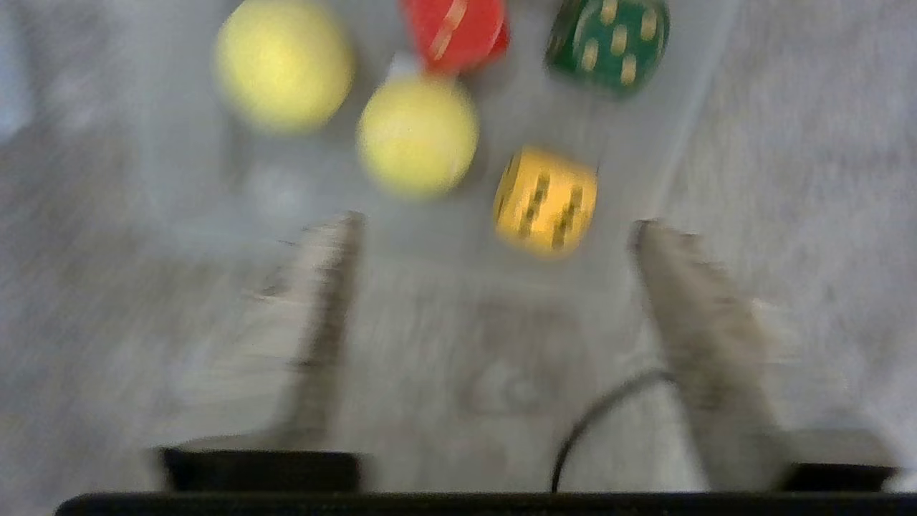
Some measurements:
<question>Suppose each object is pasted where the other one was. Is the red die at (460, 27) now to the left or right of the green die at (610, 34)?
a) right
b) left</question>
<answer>a) right</answer>
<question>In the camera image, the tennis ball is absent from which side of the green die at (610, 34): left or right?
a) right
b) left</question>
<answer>a) right</answer>
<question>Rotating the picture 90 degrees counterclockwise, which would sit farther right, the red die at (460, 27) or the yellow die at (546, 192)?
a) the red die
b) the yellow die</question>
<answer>b) the yellow die</answer>
